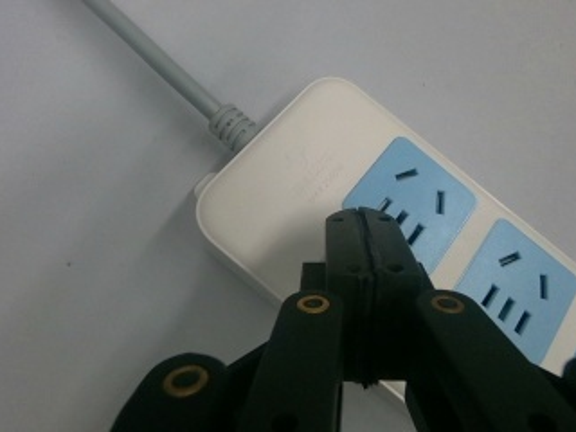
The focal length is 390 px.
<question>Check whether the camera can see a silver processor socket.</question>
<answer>no</answer>
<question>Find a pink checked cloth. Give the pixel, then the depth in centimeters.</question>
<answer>There isn't a pink checked cloth in this view.</answer>
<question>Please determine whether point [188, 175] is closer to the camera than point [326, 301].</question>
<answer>no</answer>
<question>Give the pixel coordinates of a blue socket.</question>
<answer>[409, 198]</answer>
